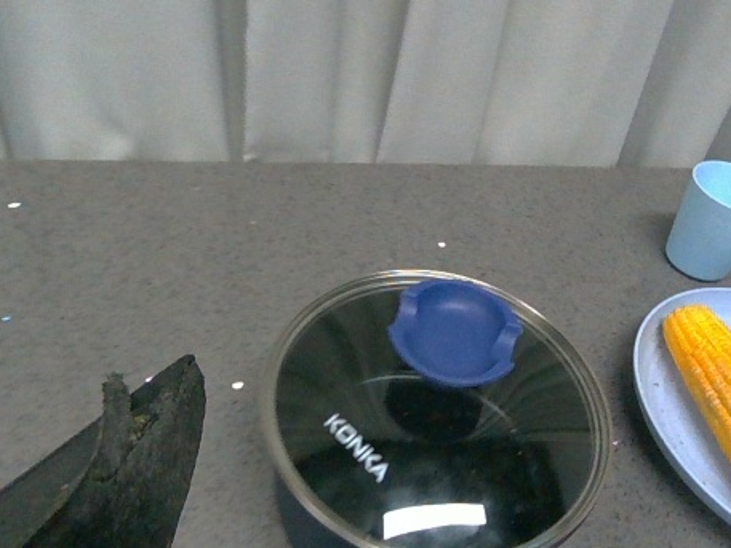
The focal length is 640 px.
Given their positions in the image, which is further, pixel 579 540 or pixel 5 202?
pixel 5 202

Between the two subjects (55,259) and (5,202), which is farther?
(5,202)

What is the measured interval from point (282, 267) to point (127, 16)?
225mm

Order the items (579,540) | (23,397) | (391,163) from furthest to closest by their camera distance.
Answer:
(391,163)
(23,397)
(579,540)

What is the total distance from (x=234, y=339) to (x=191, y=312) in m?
0.040

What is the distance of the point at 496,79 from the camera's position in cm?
58.5

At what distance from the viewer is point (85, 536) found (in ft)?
0.234

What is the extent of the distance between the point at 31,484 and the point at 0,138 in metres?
0.571

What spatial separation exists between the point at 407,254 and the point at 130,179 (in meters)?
0.248

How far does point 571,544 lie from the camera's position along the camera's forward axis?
0.355m

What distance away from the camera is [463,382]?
259 millimetres

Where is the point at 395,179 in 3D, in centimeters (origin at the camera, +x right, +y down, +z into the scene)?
(2.9, -9.0, 60.6)

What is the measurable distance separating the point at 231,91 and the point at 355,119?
11.5 centimetres

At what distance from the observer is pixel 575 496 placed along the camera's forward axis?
281mm

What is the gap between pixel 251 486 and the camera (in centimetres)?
36.1

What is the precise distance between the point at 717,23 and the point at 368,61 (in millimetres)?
337

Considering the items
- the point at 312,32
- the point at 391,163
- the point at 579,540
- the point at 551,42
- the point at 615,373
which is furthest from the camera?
the point at 391,163

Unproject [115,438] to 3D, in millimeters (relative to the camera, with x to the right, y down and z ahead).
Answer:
(-30, 20, 79)

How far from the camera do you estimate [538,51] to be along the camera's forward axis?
1.865ft

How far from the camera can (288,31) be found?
50.9 centimetres

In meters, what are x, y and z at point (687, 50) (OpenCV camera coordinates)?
(0.317, -0.221, 0.605)

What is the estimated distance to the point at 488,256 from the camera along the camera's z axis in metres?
0.536
